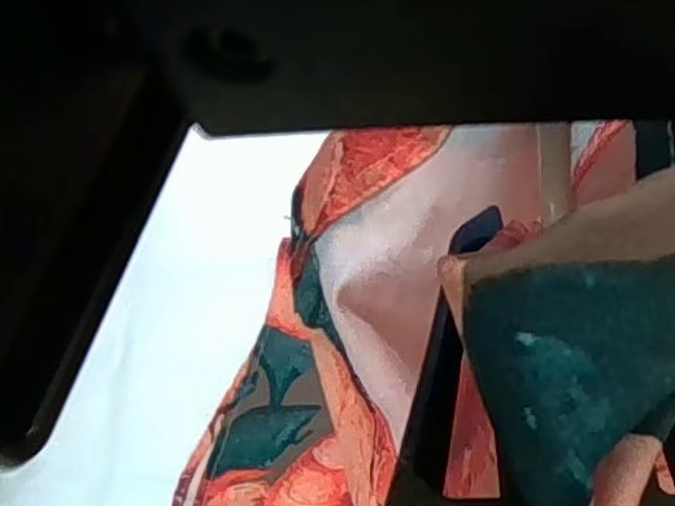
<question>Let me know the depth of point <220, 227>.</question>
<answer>Around 521 millimetres.</answer>
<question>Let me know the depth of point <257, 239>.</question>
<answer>Around 505 millimetres.</answer>
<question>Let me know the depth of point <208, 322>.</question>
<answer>Around 480 millimetres.</answer>
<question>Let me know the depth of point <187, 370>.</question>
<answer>Around 465 millimetres.</answer>
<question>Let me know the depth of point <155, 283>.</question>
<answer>Around 511 millimetres.</answer>
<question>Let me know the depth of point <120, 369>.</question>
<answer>Around 483 millimetres.</answer>
